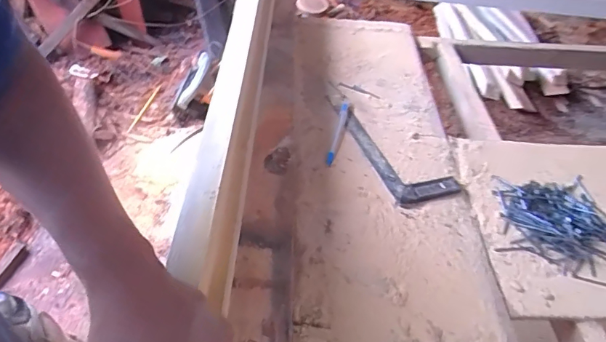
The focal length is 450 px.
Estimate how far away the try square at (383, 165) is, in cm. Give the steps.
Opposite edges: (347, 120), (460, 192)
True span across the line of sight ≈ 20.5 cm
Span in the image = √((460 − 347)² + (192 − 120)²) = 134 px
Depth = focal length × true span ÷ span in the image = 450 × 20.5 ÷ 134 = 68.8 cm
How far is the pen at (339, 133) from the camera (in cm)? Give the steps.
Opposite edges: (347, 101), (329, 166)
True span across the line of sight ≈ 10.5 cm
Span in the image = √((347 − 329)² + (166 − 101)²) = 67 px
Depth = focal length × true span ÷ span in the image = 450 × 10.5 ÷ 67 = 70.5 cm
